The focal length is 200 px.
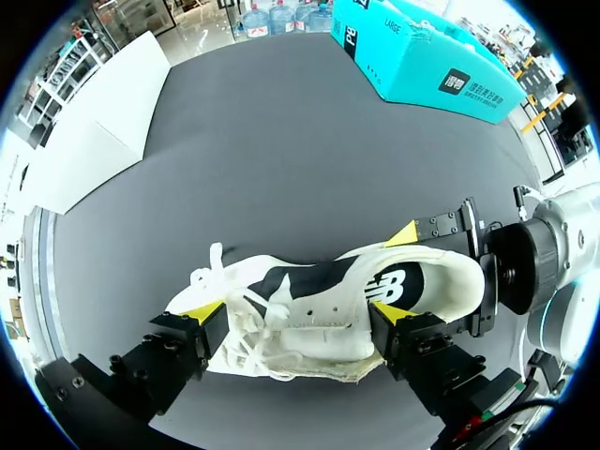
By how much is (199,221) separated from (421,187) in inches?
11.13

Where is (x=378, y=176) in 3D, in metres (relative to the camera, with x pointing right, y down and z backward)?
(0.098, -0.065, -0.222)

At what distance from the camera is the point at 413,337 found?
5.9 cm

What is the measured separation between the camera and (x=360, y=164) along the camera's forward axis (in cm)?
22.5

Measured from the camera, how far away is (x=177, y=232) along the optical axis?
212 mm

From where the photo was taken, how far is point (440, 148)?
232mm

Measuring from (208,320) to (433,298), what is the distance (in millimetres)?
175

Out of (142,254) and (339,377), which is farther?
(142,254)

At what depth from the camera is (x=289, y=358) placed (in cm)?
10.4

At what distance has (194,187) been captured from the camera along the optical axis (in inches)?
8.75

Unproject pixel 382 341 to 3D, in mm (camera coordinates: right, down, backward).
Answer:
(41, 55, -81)

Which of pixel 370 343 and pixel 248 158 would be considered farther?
pixel 248 158

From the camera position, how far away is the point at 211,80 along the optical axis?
26.3 centimetres

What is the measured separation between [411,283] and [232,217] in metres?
0.200

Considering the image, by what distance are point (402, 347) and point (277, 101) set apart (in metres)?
0.307

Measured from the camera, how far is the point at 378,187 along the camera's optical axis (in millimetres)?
220

